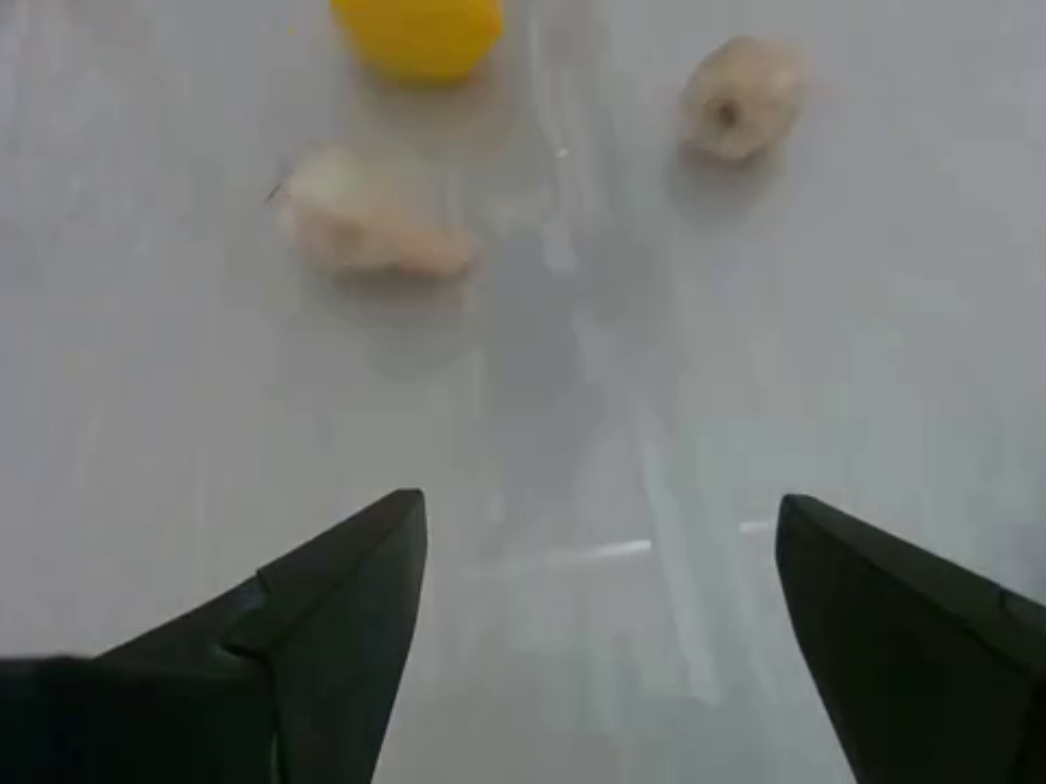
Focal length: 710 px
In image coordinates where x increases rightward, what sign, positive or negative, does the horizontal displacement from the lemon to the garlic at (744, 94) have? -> positive
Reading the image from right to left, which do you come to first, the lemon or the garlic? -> the garlic
